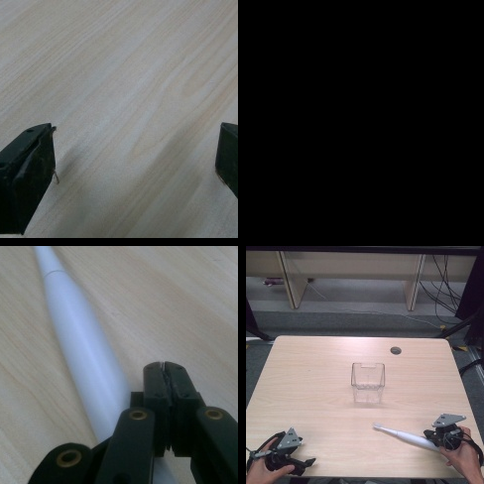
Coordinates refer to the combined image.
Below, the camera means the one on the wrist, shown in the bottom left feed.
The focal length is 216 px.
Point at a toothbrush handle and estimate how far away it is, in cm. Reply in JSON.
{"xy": [81, 345], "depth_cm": 12.1}
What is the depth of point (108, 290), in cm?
15.0
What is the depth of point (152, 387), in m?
0.08
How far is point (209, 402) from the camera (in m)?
0.13
